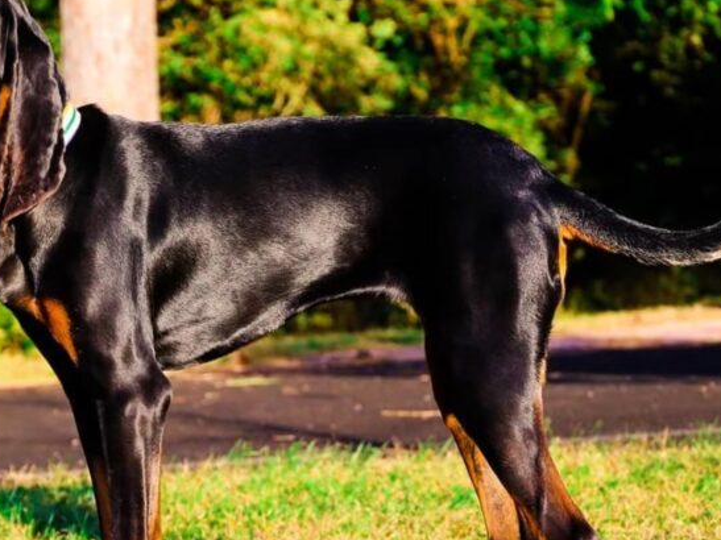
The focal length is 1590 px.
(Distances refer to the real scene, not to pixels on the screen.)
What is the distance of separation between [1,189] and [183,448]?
4868mm

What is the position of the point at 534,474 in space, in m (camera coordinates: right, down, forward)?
(0.50, 0.59, 4.59)

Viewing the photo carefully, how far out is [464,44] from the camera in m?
19.3

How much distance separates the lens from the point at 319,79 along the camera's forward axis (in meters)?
17.5

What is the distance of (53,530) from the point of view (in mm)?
6340

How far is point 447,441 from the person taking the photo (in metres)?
8.56

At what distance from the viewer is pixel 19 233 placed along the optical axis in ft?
15.3

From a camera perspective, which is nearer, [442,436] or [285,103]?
[442,436]

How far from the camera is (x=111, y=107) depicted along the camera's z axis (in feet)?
40.3

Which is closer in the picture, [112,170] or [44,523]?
[112,170]

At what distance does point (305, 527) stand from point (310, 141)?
1777 mm

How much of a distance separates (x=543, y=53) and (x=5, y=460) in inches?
447

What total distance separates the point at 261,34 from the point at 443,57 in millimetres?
3545

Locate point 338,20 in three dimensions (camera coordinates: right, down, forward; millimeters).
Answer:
(-247, -2753, 17517)

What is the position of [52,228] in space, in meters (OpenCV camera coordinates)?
(-0.91, -0.12, 4.67)

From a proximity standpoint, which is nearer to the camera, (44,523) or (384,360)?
(44,523)

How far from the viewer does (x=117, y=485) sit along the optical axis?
460 cm

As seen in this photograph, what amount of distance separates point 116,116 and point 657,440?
4.15 m

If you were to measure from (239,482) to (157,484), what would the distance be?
2.54 metres

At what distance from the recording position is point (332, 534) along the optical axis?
19.8 ft

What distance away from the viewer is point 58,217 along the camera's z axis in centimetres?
468

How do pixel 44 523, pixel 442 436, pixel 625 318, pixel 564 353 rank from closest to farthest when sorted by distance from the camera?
1. pixel 44 523
2. pixel 442 436
3. pixel 564 353
4. pixel 625 318

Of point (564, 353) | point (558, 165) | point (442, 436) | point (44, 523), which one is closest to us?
point (44, 523)
